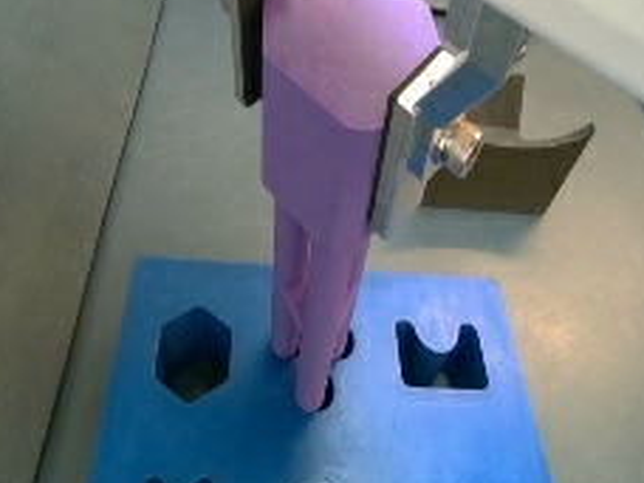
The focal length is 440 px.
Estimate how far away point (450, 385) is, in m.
0.291
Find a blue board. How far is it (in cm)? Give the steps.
Location: (427, 442)
Opposite edges: (103, 423), (535, 423)
Size in pixels = 535 − 103 = 432 px
Real size ≈ 22.6 cm
Distance from the camera = focal length × real size / size in pixels = 440 × 22.6 / 432 = 23.0 cm
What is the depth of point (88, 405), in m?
0.269
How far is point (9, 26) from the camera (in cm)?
30.4
